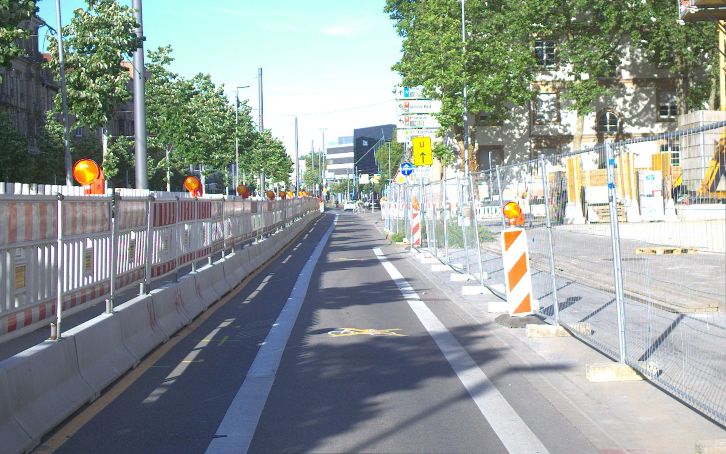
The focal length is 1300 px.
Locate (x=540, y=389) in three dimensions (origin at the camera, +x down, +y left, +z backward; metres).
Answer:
(1.38, -1.49, -10.78)

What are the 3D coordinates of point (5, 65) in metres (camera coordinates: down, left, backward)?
(-2.25, 5.15, -18.76)

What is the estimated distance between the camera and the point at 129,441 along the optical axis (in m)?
8.30

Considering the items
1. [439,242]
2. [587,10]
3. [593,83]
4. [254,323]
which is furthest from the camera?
[587,10]

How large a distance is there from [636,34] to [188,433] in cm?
7072

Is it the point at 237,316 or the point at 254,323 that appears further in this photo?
the point at 237,316

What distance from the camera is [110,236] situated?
36.2 feet

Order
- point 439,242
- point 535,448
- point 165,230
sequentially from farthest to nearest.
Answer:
point 439,242
point 165,230
point 535,448

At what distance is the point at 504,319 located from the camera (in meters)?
17.1

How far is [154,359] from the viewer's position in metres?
12.3

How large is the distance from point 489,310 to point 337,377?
7458 mm

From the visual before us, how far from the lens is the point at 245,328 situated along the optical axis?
15.6m

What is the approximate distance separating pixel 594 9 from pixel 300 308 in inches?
2039

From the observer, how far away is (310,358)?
1271 cm

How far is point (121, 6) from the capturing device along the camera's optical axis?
2837cm

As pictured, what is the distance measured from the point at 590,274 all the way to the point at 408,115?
2729 centimetres

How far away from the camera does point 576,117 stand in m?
76.3

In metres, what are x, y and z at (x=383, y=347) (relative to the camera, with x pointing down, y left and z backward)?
(1.31, -0.24, -13.70)

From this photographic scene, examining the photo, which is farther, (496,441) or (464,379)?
(464,379)

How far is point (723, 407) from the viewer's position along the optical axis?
9649 millimetres

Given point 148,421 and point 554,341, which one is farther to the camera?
point 554,341

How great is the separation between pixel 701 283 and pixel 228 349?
30.7ft

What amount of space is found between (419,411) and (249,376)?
2.11 m
